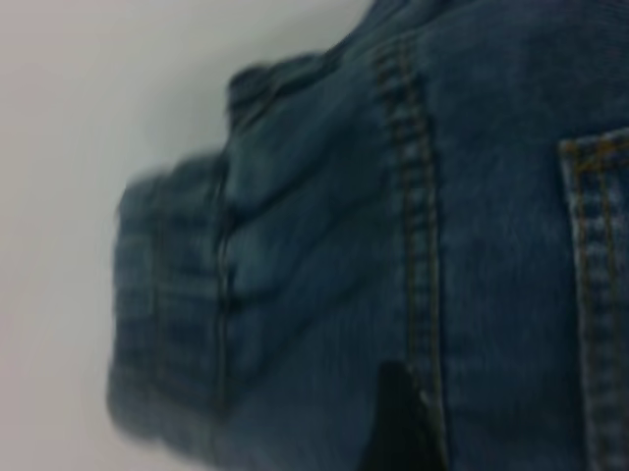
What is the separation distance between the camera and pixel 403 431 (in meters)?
0.09

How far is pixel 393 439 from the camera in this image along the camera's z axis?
0.302 feet

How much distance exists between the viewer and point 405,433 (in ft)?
0.31

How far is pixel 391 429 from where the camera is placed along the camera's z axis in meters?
0.10
